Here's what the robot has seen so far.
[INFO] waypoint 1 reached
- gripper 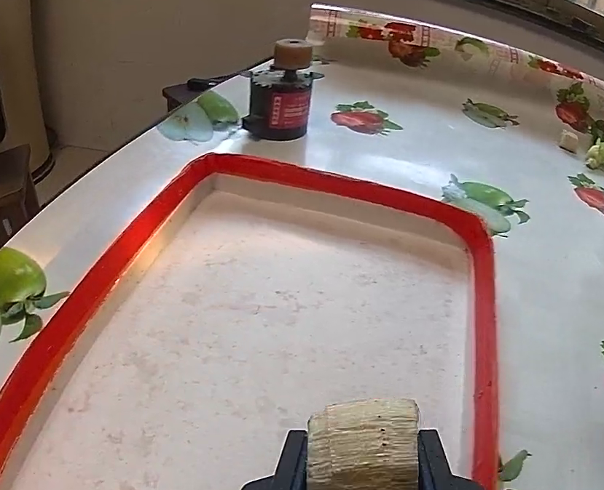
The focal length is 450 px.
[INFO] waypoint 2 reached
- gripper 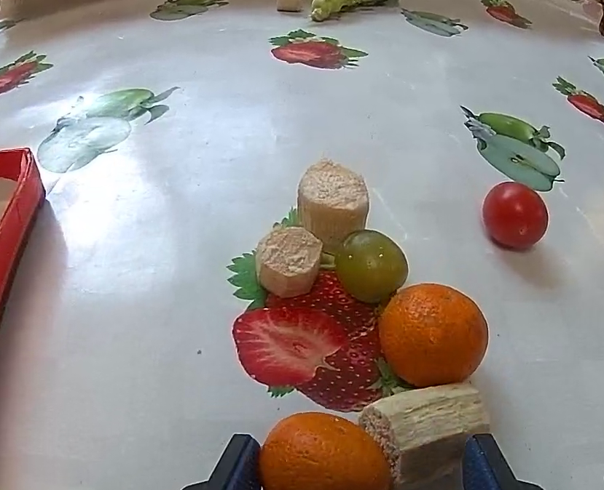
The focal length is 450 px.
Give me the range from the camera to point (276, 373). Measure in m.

0.15

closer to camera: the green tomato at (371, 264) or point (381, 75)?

green tomato at (371, 264)

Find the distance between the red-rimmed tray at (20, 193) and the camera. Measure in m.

0.17

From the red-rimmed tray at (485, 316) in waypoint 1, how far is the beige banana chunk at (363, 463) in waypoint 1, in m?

0.16

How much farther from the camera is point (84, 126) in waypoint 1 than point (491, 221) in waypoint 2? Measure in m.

1.67

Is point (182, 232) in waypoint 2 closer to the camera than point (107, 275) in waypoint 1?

Yes.

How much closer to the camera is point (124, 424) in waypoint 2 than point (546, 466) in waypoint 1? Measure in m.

0.05

